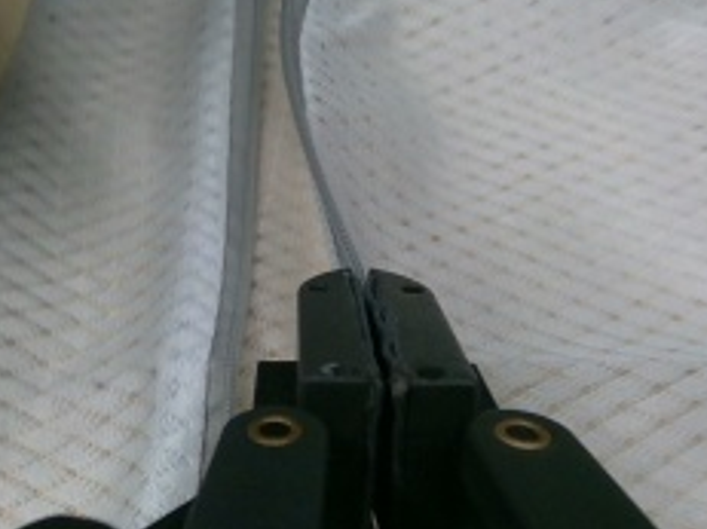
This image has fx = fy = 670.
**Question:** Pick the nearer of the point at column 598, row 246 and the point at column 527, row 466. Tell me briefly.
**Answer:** The closer one is the point at column 527, row 466.

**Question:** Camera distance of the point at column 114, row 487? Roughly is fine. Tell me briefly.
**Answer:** Roughly 5 inches from the viewpoint.

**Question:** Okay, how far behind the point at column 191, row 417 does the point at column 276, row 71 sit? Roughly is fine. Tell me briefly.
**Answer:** The point at column 276, row 71 sits 2 inches further back.

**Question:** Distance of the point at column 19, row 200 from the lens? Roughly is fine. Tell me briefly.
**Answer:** 6 inches.

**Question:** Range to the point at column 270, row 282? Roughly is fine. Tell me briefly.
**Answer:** Close to 6 inches.

